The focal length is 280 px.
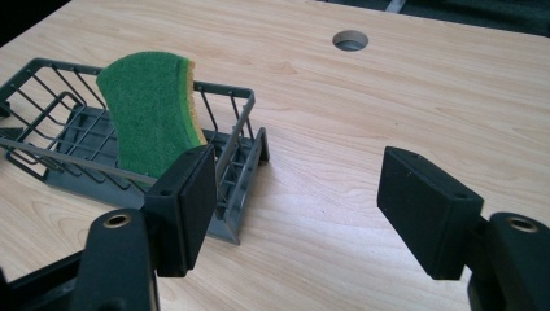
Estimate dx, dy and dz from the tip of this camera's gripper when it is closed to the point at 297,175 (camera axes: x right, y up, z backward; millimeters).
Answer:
(15, -14, -176)

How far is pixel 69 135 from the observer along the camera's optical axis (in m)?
0.30

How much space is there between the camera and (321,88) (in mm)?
353

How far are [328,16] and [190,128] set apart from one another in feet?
1.09

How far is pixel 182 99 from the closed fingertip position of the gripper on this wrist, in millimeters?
134

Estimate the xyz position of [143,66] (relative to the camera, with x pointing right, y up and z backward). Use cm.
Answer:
(-9.6, 6.5, -20.6)

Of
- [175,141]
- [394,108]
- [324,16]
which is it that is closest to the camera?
[175,141]

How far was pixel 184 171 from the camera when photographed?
0.08 m

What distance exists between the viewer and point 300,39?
1.345 ft

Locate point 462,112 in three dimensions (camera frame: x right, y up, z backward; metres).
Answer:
(0.210, 0.048, -0.313)

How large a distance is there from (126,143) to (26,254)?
171mm

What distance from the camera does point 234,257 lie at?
25.0cm

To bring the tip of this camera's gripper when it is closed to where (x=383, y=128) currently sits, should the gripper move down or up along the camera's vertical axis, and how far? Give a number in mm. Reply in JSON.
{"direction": "up", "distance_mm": 36}

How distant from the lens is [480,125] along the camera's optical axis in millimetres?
301

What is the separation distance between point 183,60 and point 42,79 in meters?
0.35

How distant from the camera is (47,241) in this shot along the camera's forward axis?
275mm

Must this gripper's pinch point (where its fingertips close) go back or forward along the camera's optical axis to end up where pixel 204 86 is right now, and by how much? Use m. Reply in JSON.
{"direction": "forward", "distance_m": 0.113}

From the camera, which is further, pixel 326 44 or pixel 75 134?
pixel 326 44

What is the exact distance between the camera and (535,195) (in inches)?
10.04

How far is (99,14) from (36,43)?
0.11 metres

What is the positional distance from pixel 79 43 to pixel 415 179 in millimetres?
554

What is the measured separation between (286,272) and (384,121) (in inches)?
7.68

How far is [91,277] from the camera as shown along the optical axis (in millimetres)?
52

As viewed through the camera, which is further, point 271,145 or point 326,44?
point 326,44

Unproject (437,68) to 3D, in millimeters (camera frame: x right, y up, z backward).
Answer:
(206, 110, -354)

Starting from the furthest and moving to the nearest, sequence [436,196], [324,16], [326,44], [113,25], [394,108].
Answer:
[113,25] > [324,16] > [326,44] > [394,108] > [436,196]

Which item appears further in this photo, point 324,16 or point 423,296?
point 324,16
